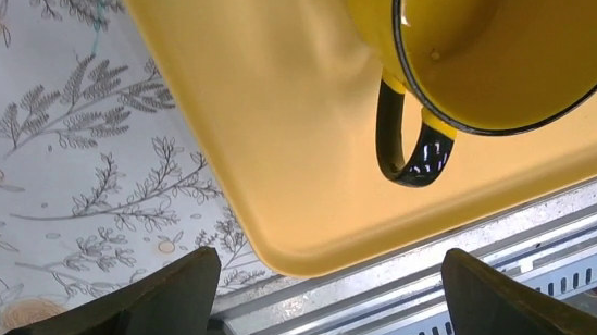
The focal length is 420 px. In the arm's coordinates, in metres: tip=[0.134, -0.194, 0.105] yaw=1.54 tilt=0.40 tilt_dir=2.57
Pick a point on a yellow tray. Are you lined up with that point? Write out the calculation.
Yellow tray: at (241, 17)
Going straight down, the gripper lands at: (294, 150)
Gap right in the picture: about -0.021 m
Gap up in the picture: about 0.066 m
Picture right, in the arm's axes = (cos(yaw), sin(yaw)) = (cos(1.54), sin(1.54)) = (0.031, 1.000)
Picture up, in the arm's axes = (-sin(yaw), cos(yaw)) = (-1.000, 0.031)
Move = gap right * picture right + gap up * picture up = -0.021 * (0.031, 1.000) + 0.066 * (-1.000, 0.031) = (-0.067, -0.019) m
Target = tip + move = (0.134, -0.194) + (-0.067, -0.019) = (0.067, -0.213) m
Distance to move = sqrt((-0.067)^2 + (-0.019)^2) = 0.070 m
Lined up (within 0.02 m)? 0.070 >= 0.02, so no
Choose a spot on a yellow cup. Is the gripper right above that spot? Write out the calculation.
Yellow cup: at (502, 29)
Going straight down, the gripper lands at: (294, 150)
Gap right in the picture: about 0.096 m
Gap up in the picture: about 0.063 m
Picture right, in the arm's axes = (cos(yaw), sin(yaw)) = (cos(1.54), sin(1.54)) = (0.031, 1.000)
Picture up, in the arm's axes = (-sin(yaw), cos(yaw)) = (-1.000, 0.031)
Move = gap right * picture right + gap up * picture up = 0.096 * (0.031, 1.000) + 0.063 * (-1.000, 0.031) = (-0.060, 0.098) m
Target = tip + move = (0.134, -0.194) + (-0.060, 0.098) = (0.074, -0.096) m
Distance to move = sqrt((-0.060)^2 + 0.098^2) = 0.115 m
Lined up (within 0.02 m)? 0.115 >= 0.02, so no
